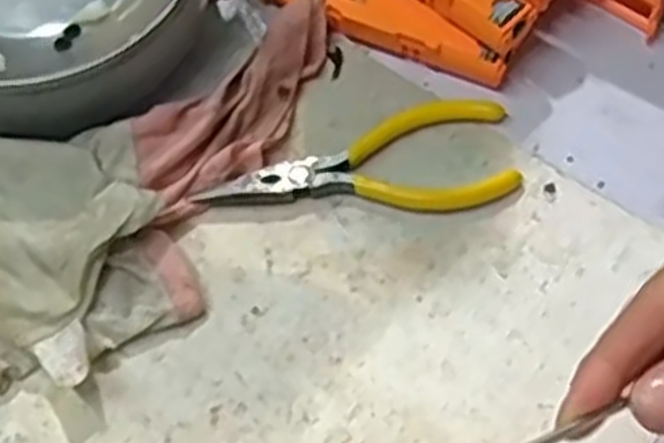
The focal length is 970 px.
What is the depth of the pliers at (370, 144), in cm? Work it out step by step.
Edges: (196, 195), (512, 192)
Real span parallel to the image plane ≈ 12.7 cm
Span in the image = √((512 - 196)² + (195 - 192)²) = 316 px
Depth = focal length × real span / span in the image = 970 × 12.7 / 316 = 39.0 cm
